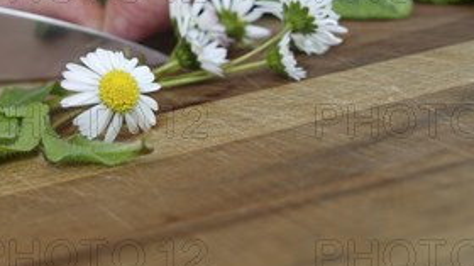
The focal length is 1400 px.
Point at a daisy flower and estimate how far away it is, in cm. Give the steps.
Location: (110, 94)
Edge pixels: (65, 70), (154, 117)
Apparent span = √((154 − 65)² + (117 − 70)²) = 101 px
Physical span ≈ 2.3 cm
Depth = focal length × physical span / apparent span = 1400 × 2.3 / 101 = 31.9 cm
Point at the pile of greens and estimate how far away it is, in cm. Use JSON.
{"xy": [5, 134], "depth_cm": 31.3}
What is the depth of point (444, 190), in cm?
26.5
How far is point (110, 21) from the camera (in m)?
0.381
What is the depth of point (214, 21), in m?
0.365
